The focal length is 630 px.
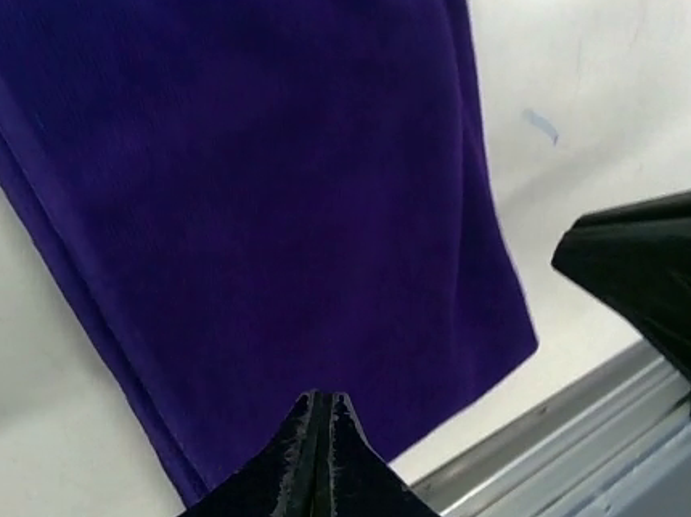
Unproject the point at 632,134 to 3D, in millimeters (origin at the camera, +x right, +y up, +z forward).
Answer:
(131, 57, 284)

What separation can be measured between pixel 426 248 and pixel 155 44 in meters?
0.11

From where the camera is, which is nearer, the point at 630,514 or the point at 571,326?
the point at 571,326

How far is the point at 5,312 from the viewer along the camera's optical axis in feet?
0.55

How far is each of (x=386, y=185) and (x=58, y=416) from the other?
124mm

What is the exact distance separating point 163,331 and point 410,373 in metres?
0.10

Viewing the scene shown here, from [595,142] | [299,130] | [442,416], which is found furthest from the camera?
[595,142]

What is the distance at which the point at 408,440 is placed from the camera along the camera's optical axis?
0.24 metres

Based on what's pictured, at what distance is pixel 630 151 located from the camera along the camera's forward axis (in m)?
0.29

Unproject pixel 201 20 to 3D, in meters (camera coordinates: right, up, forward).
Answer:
(-0.038, 0.063, 0.171)

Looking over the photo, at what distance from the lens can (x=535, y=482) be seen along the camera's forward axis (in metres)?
0.31

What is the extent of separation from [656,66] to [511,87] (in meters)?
0.09

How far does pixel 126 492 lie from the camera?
20.0 centimetres

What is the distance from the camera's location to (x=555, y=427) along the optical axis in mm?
312

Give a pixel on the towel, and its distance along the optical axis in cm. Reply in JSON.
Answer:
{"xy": [240, 146], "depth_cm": 18.5}

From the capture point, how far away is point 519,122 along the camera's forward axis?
9.73 inches

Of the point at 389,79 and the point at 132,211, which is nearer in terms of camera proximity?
the point at 132,211

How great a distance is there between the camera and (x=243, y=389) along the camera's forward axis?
0.670 ft
